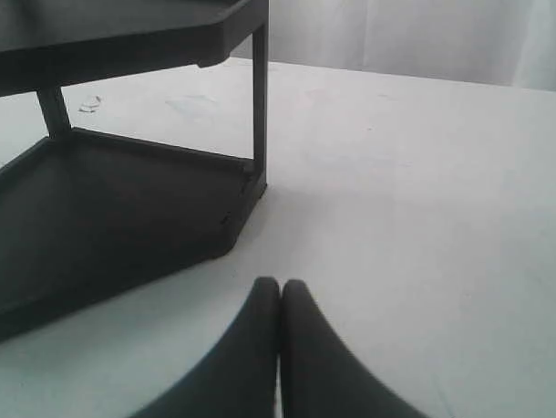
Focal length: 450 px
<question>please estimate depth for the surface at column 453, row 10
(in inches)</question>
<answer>21.7in</answer>
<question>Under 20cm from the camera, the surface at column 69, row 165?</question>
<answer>No</answer>
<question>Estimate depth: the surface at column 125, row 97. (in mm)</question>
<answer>539mm</answer>
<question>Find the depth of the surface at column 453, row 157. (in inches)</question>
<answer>16.8in</answer>
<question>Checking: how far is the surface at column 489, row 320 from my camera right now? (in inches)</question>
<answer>10.8in</answer>
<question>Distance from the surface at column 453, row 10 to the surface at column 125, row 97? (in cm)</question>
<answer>41.6cm</answer>
